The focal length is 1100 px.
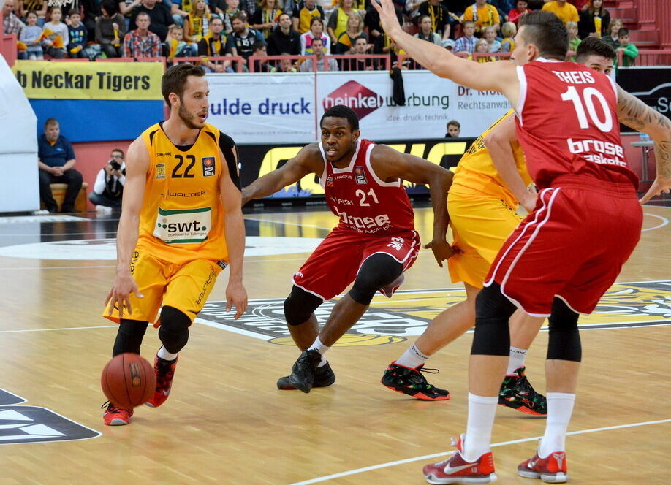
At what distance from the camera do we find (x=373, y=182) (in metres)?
6.62

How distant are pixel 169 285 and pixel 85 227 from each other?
1183cm

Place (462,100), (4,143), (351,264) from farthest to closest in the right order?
1. (462,100)
2. (4,143)
3. (351,264)

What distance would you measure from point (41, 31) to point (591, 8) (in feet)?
41.1

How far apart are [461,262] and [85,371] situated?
100 inches

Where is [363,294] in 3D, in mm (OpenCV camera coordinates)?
(164, 304, 6430)

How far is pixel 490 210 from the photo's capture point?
6.28 m

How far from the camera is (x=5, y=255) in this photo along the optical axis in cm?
1384

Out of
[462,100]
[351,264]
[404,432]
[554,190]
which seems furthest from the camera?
[462,100]

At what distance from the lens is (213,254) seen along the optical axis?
20.0ft

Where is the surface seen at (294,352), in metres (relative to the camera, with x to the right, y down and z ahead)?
(-0.29, 0.77, 7.77)

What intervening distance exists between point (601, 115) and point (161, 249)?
8.42 feet

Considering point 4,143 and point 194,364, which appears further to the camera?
point 4,143

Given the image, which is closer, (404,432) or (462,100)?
(404,432)

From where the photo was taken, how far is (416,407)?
6156mm

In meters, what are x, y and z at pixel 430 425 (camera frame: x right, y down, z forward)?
(0.49, 0.95, 5.70)

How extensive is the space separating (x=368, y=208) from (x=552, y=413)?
2296 millimetres

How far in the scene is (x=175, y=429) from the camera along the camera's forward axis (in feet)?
18.4

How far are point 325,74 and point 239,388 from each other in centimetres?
1577

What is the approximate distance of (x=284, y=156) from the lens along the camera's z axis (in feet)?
67.2

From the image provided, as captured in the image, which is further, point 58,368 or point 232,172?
point 58,368

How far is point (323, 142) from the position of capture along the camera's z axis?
657 cm

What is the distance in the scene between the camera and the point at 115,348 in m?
5.82
